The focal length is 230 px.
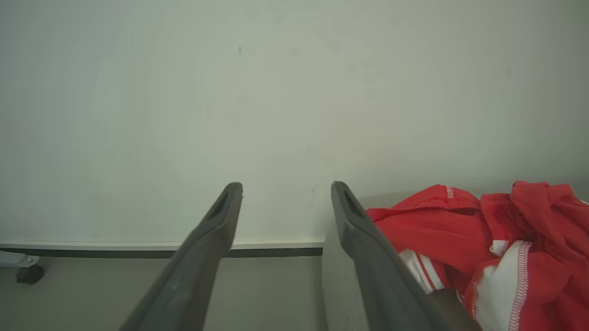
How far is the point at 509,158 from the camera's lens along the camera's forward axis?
515 millimetres

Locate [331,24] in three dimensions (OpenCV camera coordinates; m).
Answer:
(0.066, -0.287, 0.395)

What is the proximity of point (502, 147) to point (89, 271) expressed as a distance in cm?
119.7

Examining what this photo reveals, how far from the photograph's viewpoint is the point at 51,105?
0.47 meters

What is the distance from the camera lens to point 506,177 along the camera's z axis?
54.2 cm

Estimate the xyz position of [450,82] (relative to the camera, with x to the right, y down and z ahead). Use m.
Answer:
(0.314, -0.205, 0.438)

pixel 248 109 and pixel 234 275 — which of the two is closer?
pixel 248 109

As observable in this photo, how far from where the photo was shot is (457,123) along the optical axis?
48.1 centimetres

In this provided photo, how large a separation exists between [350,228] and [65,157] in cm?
74.5

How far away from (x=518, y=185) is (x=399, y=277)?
25.4cm

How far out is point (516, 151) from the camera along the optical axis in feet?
1.66

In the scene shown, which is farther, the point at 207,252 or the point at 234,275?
the point at 234,275

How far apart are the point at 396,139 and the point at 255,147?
0.32 m

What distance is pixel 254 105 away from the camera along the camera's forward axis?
470mm

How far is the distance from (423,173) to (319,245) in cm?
34.6

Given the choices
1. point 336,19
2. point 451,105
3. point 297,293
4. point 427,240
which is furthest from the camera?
point 297,293

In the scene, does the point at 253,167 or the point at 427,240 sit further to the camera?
the point at 253,167

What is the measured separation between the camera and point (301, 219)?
0.63 meters

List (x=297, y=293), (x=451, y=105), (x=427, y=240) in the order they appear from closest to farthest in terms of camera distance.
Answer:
(x=427, y=240), (x=451, y=105), (x=297, y=293)

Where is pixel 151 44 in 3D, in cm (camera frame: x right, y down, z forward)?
(-27.2, -26.5, 41.2)

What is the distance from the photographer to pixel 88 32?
39.9 centimetres

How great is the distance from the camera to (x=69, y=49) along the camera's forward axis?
1.356ft

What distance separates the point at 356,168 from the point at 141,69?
0.51 meters
